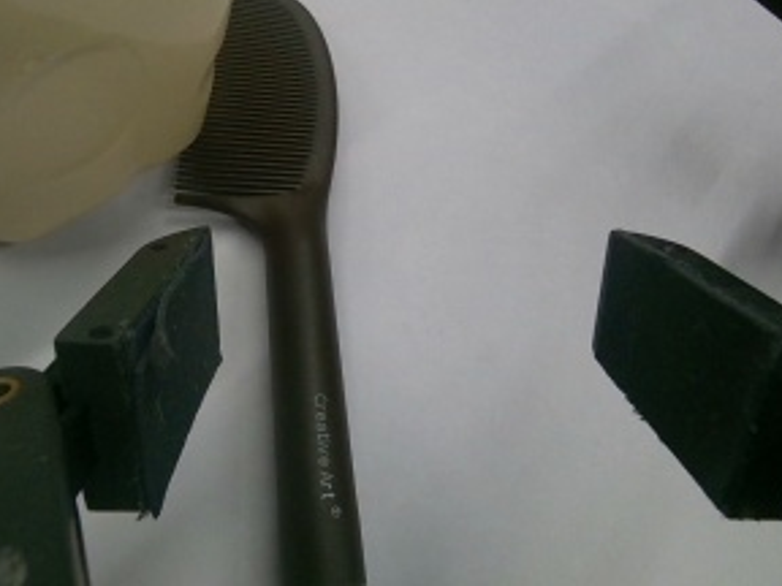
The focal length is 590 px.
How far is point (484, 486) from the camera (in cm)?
16.9
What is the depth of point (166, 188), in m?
0.179
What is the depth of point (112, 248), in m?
0.165
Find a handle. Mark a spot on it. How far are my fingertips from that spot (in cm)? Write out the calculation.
Where the fingertips would meet: at (400, 271), depth: about 11.2 cm
Handle: at (321, 543), depth: about 12.8 cm
Forward = object depth - fingertip depth = 12.8 - 11.2 = 1.6 cm
Right of the fingertips: about -1.6 cm
Down from the fingertips: about 6.0 cm
Straight-line distance = sqrt(forward^2 + right^2 + down^2) = sqrt(1.6^2 + (-1.6)^2 + 6.0^2) = 6.4 cm
